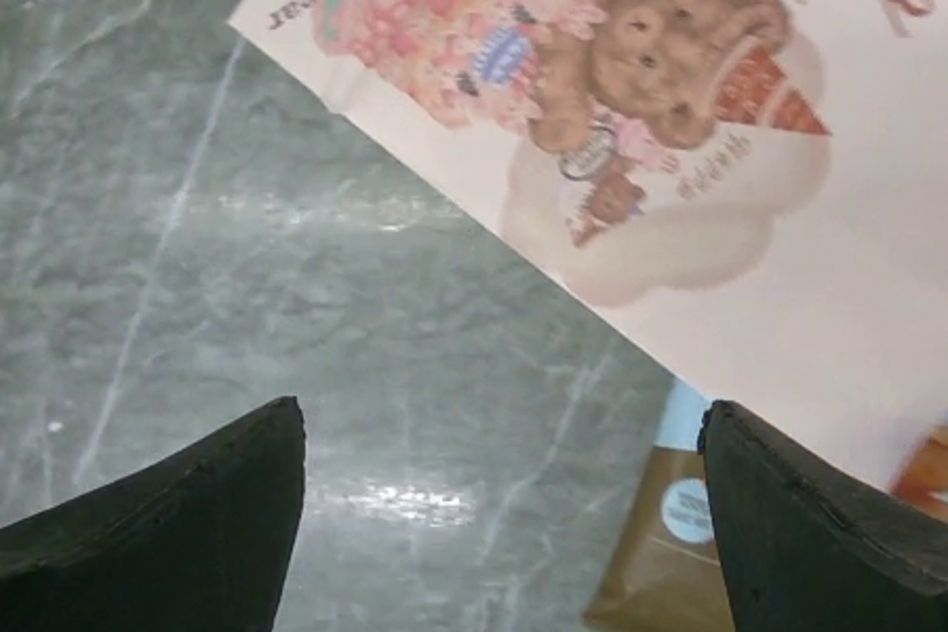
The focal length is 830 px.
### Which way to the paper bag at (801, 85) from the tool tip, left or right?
right

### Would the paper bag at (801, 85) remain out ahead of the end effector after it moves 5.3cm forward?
yes

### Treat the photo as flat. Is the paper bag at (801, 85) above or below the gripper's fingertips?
above

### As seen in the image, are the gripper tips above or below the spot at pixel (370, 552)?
above

